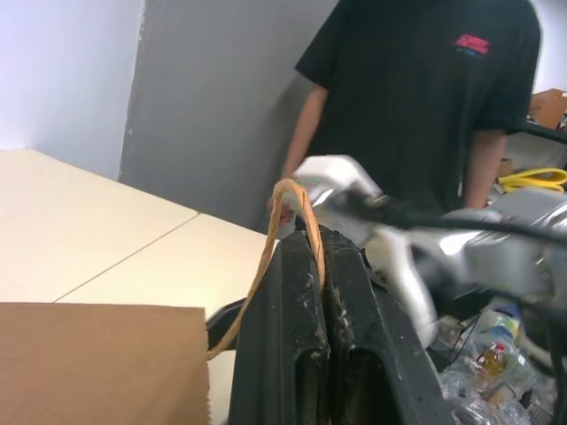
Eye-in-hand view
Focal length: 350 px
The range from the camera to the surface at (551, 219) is 20.1 cm.
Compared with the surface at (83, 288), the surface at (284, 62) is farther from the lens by 50.6 cm.
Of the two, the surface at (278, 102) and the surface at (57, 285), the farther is the surface at (278, 102).
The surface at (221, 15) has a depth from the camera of 84.5 cm.
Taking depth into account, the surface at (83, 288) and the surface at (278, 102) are 68.3 cm apart.
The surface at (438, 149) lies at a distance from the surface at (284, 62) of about 44.1 cm.
